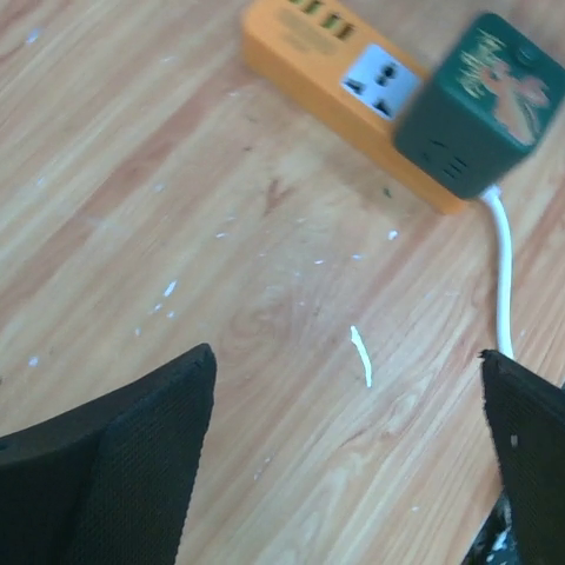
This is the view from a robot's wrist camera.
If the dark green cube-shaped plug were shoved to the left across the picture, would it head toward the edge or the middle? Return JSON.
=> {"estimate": "the middle"}
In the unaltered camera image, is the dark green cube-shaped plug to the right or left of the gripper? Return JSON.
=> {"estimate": "right"}
